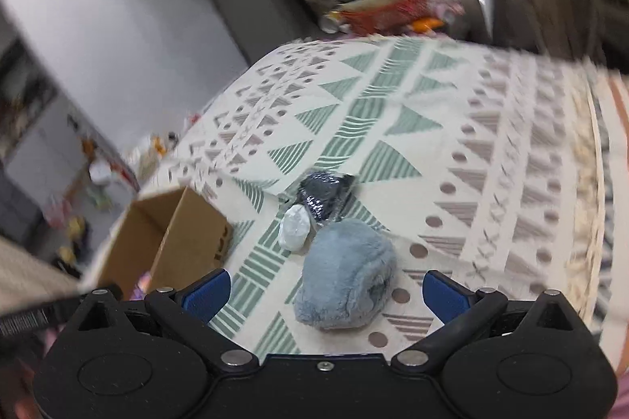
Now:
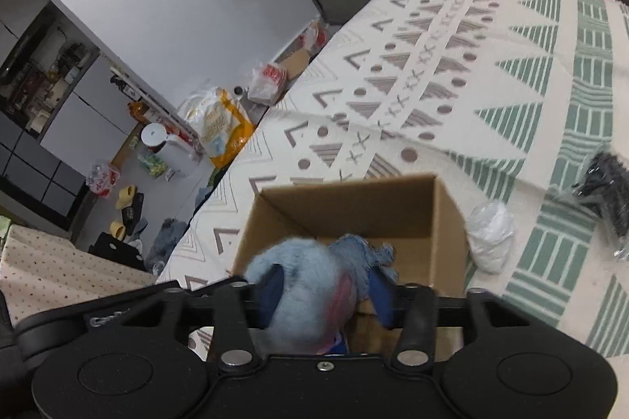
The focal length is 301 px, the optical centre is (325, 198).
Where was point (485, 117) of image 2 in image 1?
[272, 154]
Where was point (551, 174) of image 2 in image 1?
[288, 186]
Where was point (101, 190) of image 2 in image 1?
[54, 220]
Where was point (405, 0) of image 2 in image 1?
[266, 68]
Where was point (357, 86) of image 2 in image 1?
[213, 139]
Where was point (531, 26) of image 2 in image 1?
[337, 81]
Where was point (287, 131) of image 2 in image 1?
[169, 170]
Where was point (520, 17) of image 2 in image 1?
[334, 74]
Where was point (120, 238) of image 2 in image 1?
[70, 264]
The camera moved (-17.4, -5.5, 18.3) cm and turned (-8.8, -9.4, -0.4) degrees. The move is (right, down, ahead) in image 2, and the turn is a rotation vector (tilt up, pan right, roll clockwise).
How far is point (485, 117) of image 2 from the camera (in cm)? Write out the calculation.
In image 1: (272, 154)
Lens distortion: too large to triangulate
Depth ~ 27.3 cm
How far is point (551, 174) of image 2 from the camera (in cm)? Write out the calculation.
In image 1: (288, 186)
Lens distortion: too large to triangulate
Depth ~ 20.1 cm
